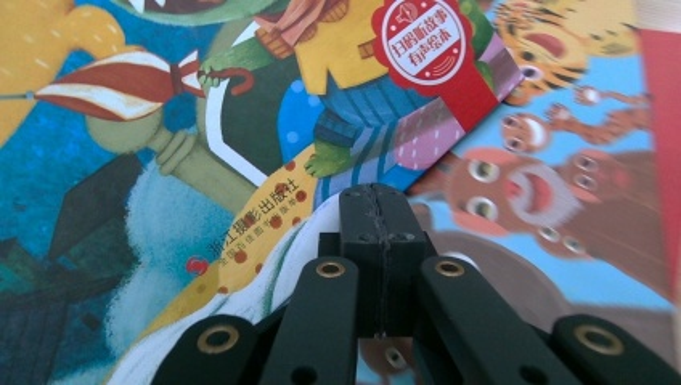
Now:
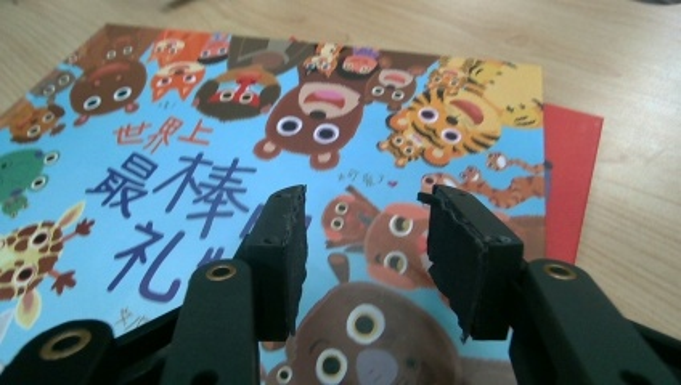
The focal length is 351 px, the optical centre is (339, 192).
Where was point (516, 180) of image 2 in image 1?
[612, 114]
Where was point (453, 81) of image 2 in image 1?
[524, 13]
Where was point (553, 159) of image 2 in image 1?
[655, 89]
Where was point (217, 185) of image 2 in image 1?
hidden
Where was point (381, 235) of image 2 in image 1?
[462, 181]
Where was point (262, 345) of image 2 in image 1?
hidden
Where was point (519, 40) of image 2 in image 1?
out of view
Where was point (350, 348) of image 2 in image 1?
hidden
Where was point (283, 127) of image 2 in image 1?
hidden
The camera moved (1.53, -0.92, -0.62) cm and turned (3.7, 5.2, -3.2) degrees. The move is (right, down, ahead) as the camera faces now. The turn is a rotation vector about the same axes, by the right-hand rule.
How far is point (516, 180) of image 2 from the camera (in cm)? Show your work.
Match in image 1: (612, 114)
Lens distortion: small
Without the rotation = (612, 114) rotated by (-3.7, -5.2, 3.2) degrees = (565, 155)
Parallax in x = 565 - 516 = 49 px
Pixels from centre = 565 - 339 = 226 px
Depth = (focal length × move right - pixels from centre × move ahead) / parallax = (351 × 1.53 - 226 × (-0.62)) / 49 = (537.03 - (-140.12)) / 49 = 677.15 / 49 = 13.8 cm
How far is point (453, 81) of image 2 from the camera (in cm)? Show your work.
Match in image 1: (524, 13)
Lens distortion: small
Without the rotation = (524, 13) rotated by (-3.7, -5.2, 3.2) degrees = (489, 56)
Parallax in x = 489 - 453 = 36 px
Pixels from centre = 489 - 339 = 150 px
Depth = (focal length × move right - pixels from centre × move ahead) / parallax = (351 × 1.53 - 150 × (-0.62)) / 36 = (537.03 - (-93)) / 36 = 630.03 / 36 = 17.5 cm
